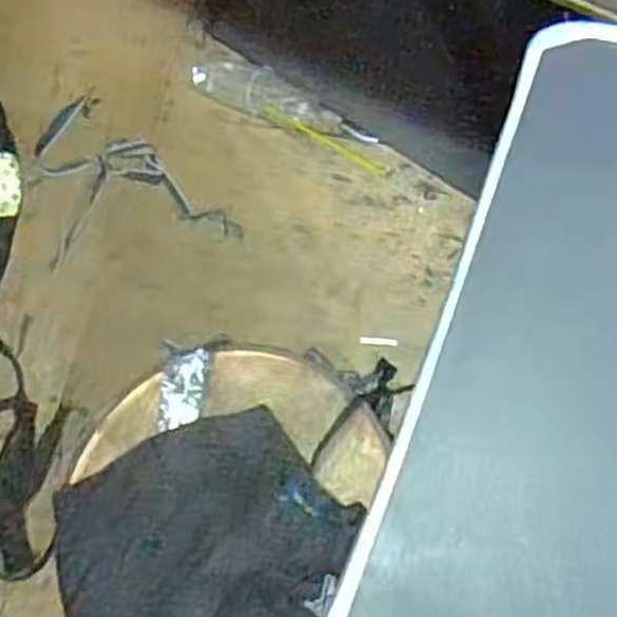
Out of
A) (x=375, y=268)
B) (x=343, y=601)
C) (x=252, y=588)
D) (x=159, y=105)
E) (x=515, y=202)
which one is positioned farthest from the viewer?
(x=159, y=105)

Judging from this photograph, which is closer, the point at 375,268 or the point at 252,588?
the point at 252,588

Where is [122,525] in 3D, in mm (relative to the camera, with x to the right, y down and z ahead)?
(-182, 215, 878)

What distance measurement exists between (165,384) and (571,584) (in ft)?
1.997

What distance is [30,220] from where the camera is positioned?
55.94 inches

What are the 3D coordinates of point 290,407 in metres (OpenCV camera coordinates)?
(-0.017, 0.107, 0.922)

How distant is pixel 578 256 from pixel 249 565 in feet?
1.698

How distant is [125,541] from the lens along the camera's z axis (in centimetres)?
87.0

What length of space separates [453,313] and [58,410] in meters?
1.012

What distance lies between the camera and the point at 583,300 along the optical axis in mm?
434

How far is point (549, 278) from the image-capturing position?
43.9cm

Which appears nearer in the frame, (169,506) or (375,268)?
(169,506)

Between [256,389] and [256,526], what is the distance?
15.1 cm

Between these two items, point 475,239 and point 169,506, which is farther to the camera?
point 169,506

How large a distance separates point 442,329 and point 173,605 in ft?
1.691

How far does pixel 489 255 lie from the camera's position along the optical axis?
1.477 ft

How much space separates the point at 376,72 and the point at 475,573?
115.1 centimetres

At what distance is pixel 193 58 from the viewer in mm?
1488

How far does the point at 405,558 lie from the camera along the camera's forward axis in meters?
0.409

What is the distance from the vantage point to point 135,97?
148.1cm

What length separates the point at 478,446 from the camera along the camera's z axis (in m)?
0.420

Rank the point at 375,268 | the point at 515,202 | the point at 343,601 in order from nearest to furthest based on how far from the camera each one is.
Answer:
the point at 343,601, the point at 515,202, the point at 375,268

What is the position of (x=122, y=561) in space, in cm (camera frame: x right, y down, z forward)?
(-17.9, 24.7, 86.5)
